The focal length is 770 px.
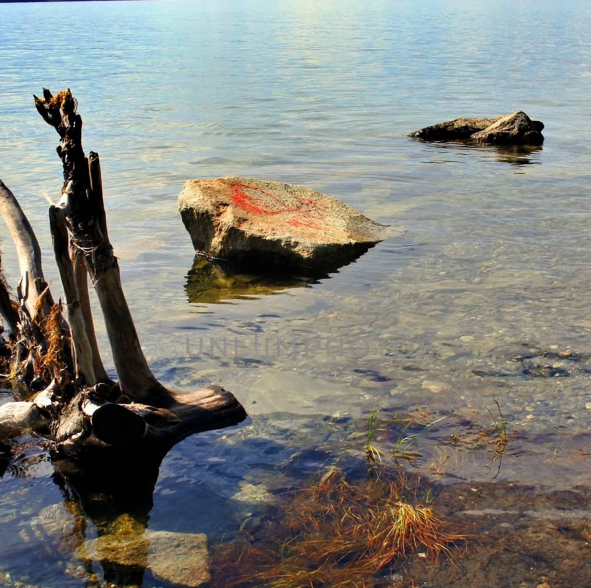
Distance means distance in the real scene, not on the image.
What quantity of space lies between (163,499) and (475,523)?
185 cm

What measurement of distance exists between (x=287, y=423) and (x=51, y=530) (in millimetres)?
1763

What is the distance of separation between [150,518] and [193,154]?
1293cm

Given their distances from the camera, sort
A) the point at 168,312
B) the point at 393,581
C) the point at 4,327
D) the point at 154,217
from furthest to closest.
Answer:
the point at 154,217 → the point at 168,312 → the point at 4,327 → the point at 393,581

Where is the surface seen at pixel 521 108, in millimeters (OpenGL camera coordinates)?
(6525, 5344, -22635)

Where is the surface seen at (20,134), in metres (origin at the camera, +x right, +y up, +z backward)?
(-6.57, 3.80, -18.90)

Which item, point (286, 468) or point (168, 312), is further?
point (168, 312)

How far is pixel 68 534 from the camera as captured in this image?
4.31 meters

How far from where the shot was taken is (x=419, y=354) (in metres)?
6.46

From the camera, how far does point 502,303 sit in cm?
761

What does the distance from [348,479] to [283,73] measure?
3089 centimetres

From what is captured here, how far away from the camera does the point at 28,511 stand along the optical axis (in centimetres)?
454

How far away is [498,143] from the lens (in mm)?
17606

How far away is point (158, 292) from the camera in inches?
331

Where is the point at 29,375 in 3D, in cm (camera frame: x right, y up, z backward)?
(-207, -64, -605)

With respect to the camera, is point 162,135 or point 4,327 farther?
point 162,135

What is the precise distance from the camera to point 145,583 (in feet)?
12.8

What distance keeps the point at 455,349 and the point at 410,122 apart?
49.6ft

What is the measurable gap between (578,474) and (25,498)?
3374 millimetres

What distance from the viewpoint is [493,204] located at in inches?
474

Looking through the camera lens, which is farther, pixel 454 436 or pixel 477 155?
pixel 477 155

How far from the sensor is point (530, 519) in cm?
423

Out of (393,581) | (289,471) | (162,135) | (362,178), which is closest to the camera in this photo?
(393,581)
